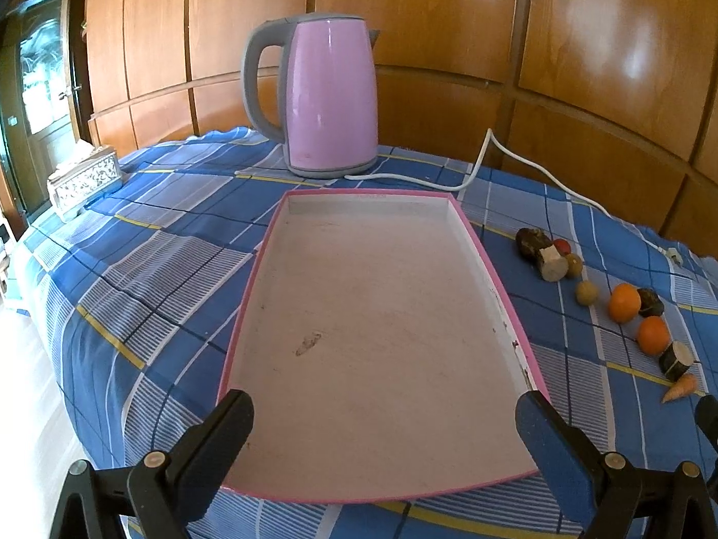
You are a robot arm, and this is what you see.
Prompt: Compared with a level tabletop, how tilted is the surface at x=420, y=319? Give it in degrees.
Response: 1

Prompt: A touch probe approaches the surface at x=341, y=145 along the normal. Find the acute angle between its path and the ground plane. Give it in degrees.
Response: 7

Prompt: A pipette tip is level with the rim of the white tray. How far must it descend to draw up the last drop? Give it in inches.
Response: 0.9

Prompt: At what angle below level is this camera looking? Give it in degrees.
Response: 39

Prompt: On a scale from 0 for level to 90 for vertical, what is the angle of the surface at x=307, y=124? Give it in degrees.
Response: 87

